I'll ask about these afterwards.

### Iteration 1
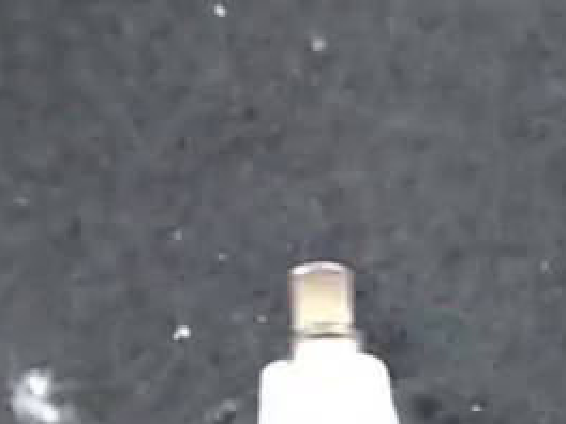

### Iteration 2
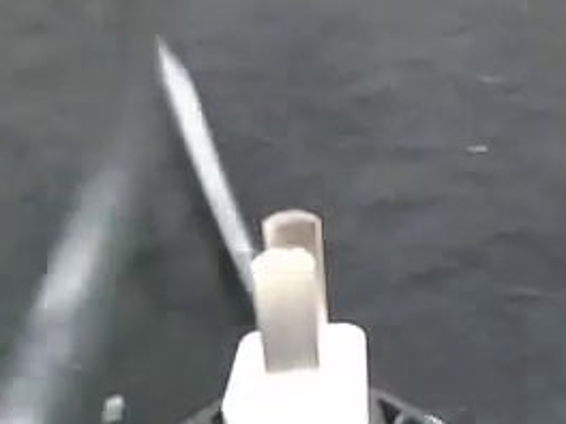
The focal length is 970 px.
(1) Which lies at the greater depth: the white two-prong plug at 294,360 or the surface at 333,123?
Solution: the surface at 333,123
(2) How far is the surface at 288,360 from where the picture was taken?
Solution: approximately 10.6 centimeters
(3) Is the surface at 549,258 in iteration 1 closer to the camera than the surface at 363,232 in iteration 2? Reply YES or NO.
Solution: YES
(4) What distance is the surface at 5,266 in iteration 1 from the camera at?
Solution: approximately 10.9 centimeters
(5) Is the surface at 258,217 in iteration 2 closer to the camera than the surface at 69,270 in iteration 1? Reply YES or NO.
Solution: NO
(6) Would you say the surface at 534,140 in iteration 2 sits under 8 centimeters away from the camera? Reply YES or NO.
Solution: NO
